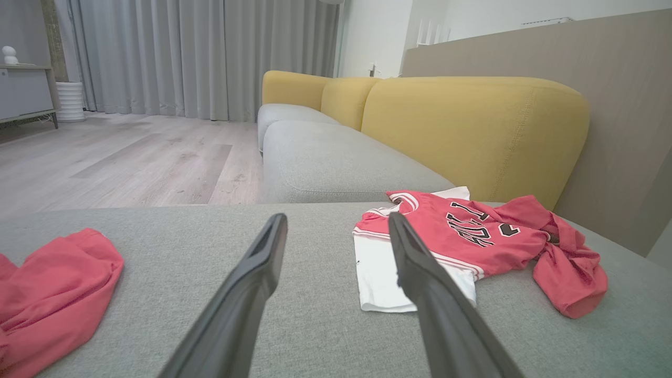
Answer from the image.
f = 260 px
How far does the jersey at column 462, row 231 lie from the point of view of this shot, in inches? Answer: ~15.0 in
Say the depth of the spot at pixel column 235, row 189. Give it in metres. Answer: ~1.376 m
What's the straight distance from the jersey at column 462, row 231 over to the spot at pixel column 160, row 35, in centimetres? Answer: ~378.4 cm
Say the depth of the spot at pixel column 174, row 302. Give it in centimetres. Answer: ~21.7 cm
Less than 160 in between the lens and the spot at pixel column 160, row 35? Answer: yes
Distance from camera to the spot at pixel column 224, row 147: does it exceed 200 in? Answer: no
